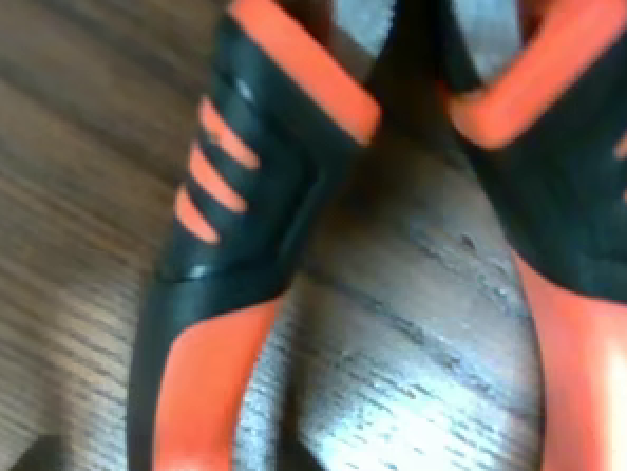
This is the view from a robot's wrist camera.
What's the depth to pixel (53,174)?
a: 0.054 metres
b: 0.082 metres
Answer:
b
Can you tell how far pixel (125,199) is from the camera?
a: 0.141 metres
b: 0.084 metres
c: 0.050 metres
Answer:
b
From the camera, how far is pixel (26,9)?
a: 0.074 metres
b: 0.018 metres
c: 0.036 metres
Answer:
a
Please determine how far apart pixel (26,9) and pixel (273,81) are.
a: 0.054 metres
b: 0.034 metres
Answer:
b
